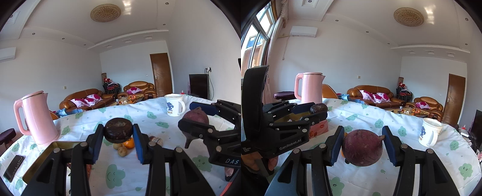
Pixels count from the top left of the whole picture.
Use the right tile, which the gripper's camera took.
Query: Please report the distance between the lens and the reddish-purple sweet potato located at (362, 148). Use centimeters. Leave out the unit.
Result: 8.6
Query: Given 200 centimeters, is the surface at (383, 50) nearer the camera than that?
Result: no
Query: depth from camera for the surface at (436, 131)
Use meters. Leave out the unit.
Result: 0.239
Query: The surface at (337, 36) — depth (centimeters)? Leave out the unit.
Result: 223.1
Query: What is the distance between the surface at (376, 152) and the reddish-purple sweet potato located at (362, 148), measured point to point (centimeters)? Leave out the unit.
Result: 1.8
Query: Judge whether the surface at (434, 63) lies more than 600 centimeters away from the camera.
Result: no
